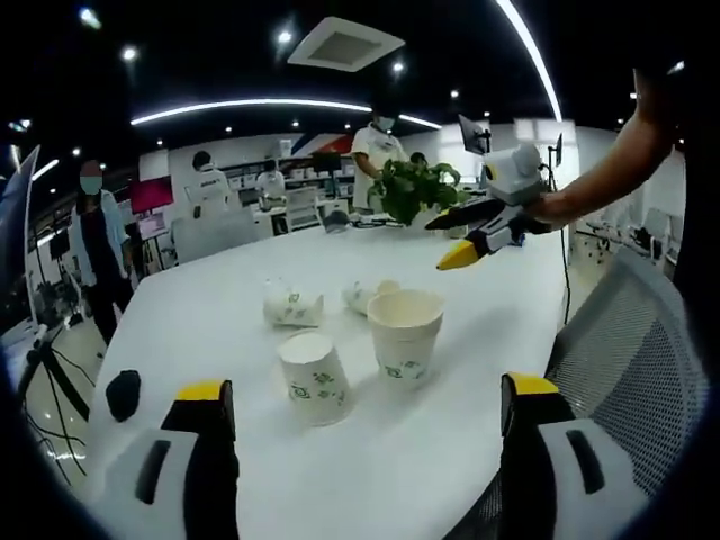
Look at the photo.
**Question:** For this image, determine the depth of the point at (521, 128). Answer in meters. Answer in JSON.
**Answer:** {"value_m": 3.65}

**Question:** Okay, the point at (233, 288) versus the point at (222, 156): which one's closer to the camera? Answer in JSON.
**Answer:** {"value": "point at (233, 288)"}

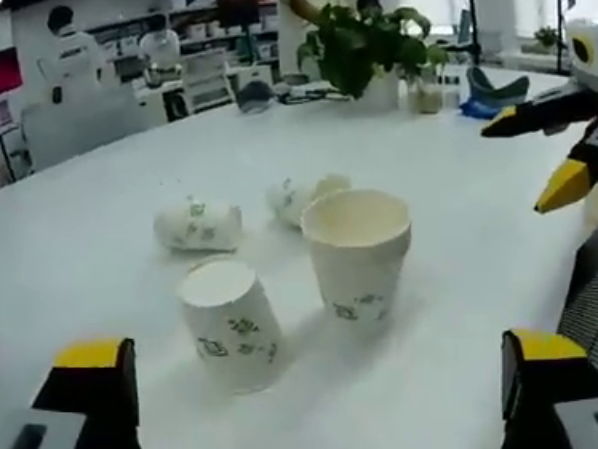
**Question:** For this image, determine the depth of the point at (112, 318). Answer in meters. Answer in JSON.
**Answer:** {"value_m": 0.31}

**Question:** Okay, the point at (43, 138) versus the point at (538, 61): which one's closer to the camera? Answer in JSON.
**Answer:** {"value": "point at (43, 138)"}

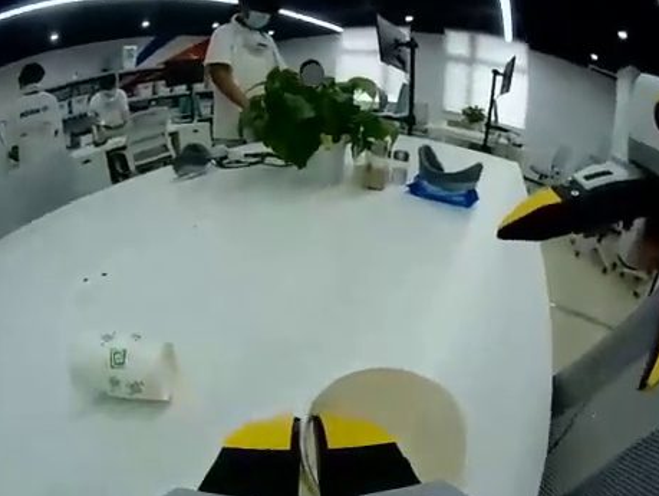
**Question:** For this image, determine the depth of the point at (411, 334). Answer in meters. Answer in JSON.
**Answer:** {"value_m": 0.32}

**Question:** Okay, the point at (218, 276) versus the point at (438, 95): which one's closer to the camera? Answer in JSON.
**Answer:** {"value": "point at (218, 276)"}

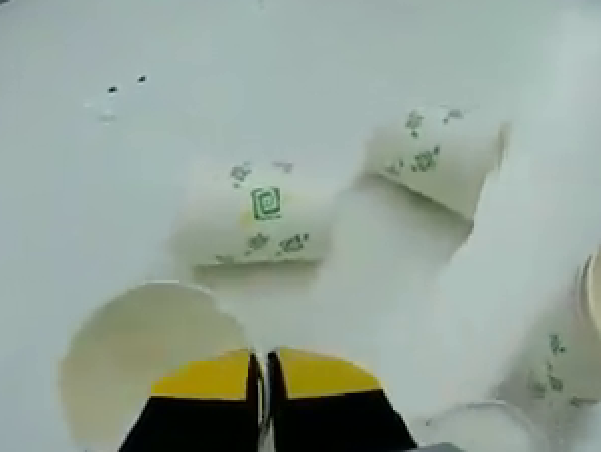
**Question:** For this image, determine the depth of the point at (247, 245). Answer in meters. Answer in JSON.
**Answer:** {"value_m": 0.24}

**Question:** Okay, the point at (529, 15) versus the point at (380, 356): which one's closer to the camera? Answer in JSON.
**Answer:** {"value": "point at (380, 356)"}

